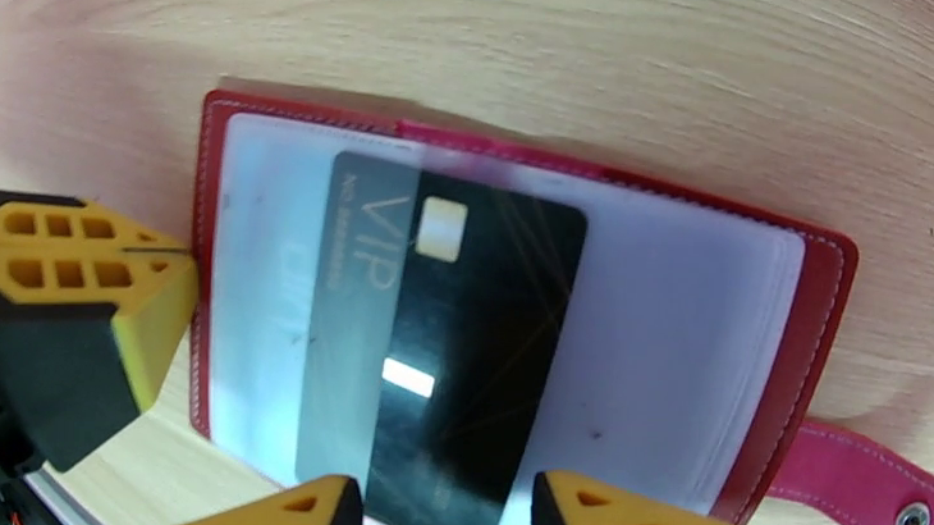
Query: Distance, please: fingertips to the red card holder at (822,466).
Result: about 3.4 inches
